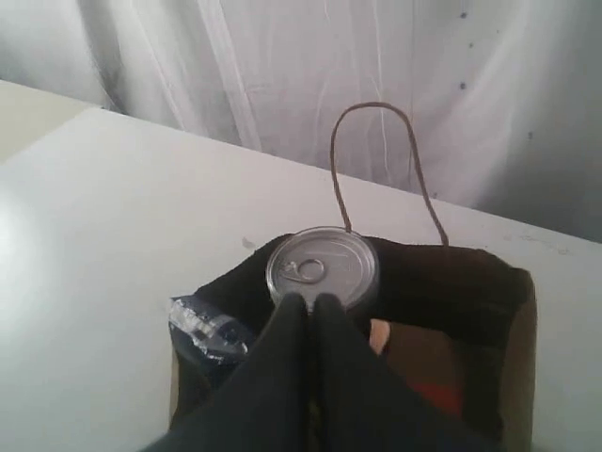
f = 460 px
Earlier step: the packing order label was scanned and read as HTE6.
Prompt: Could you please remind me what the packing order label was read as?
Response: It was read as HTE6.

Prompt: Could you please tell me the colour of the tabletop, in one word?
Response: White

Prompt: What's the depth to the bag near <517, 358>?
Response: Roughly 26 cm.

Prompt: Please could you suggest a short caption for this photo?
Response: Paper bag of groceries on a table

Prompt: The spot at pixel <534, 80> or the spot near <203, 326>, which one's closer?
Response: The spot near <203, 326>.

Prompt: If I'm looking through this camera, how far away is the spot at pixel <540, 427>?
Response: Roughly 48 cm.

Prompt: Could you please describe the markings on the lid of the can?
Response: The round metallic lid has a raised rim and a ring-shaped pull tab.

